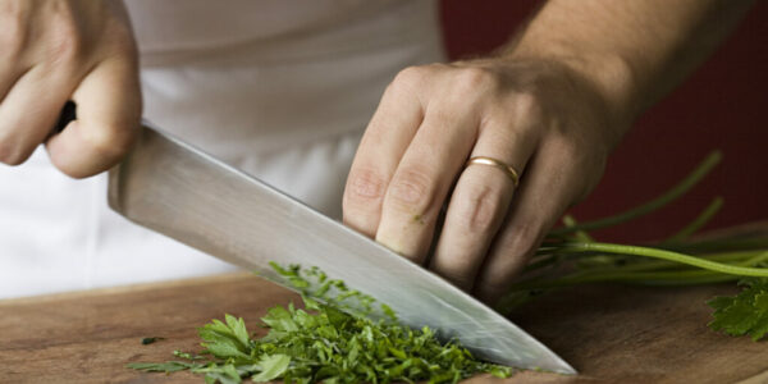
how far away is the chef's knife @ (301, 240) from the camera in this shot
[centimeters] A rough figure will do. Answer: 53
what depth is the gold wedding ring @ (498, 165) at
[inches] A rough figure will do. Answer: 20
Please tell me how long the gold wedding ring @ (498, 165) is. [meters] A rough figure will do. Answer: 0.02
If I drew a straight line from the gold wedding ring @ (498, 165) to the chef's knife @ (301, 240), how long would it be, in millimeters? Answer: 86
